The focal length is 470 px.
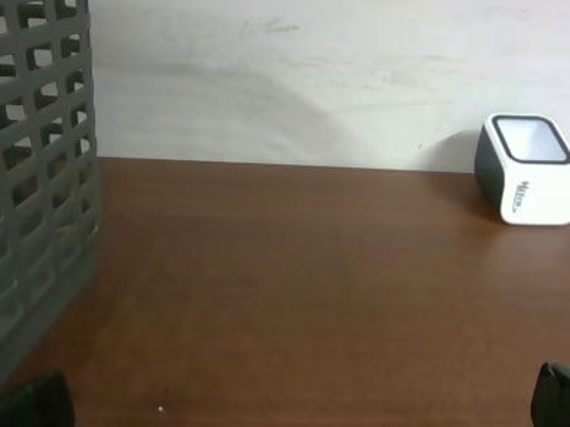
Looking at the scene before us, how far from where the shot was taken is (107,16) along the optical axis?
568 millimetres

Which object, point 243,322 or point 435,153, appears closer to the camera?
point 243,322

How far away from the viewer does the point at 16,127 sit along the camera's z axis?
261 millimetres

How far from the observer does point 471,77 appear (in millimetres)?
568

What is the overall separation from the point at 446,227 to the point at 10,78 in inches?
15.58

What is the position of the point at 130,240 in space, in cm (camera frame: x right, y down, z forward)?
(-14.8, 2.6, 45.7)

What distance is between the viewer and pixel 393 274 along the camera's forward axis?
40.7 cm

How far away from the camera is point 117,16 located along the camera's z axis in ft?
1.86

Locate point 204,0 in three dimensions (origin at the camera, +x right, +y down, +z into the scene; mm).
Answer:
(-92, -246, 552)

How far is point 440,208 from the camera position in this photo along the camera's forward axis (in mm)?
516

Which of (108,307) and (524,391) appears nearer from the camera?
(524,391)

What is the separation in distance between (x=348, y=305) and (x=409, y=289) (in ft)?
0.19

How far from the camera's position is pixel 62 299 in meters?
0.35

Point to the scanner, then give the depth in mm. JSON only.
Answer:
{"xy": [530, 172], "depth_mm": 472}

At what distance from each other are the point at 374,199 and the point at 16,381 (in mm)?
379

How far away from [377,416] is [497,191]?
0.32m

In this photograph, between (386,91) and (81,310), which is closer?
(81,310)

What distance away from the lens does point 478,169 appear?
57.5 centimetres
